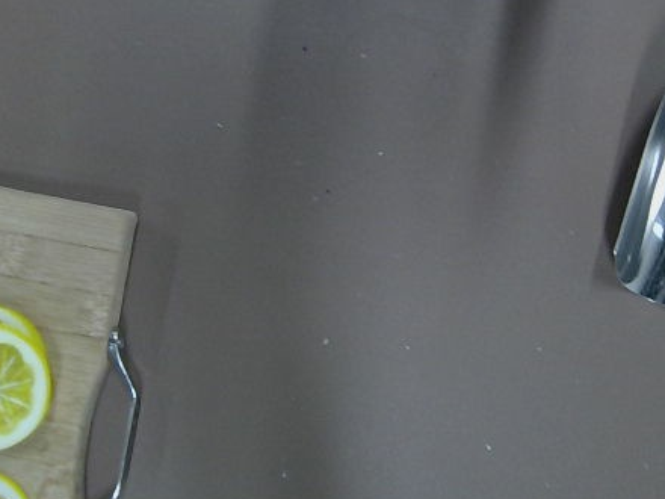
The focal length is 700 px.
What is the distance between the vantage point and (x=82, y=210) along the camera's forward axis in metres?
0.36

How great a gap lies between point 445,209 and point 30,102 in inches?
8.86

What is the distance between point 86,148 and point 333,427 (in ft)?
0.64

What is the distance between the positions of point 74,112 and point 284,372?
176mm

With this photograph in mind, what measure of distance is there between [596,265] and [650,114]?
0.09 meters

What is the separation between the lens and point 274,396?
1.237 feet

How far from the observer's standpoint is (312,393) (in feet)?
1.23

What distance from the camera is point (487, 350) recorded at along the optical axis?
370 millimetres

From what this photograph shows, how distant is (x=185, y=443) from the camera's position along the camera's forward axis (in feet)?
1.25

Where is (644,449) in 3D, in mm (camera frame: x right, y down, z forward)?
(166, 107, 369)

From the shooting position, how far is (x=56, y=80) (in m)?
0.37

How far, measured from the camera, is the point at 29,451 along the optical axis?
1.204ft

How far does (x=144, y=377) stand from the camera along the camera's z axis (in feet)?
1.25

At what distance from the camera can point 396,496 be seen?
0.38 metres

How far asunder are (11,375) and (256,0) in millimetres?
223

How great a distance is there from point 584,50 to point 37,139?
0.958 ft

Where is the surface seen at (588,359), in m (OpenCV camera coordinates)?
(0.136, 0.058, 0.367)

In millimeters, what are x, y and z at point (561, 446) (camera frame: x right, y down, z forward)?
(122, 105, 371)
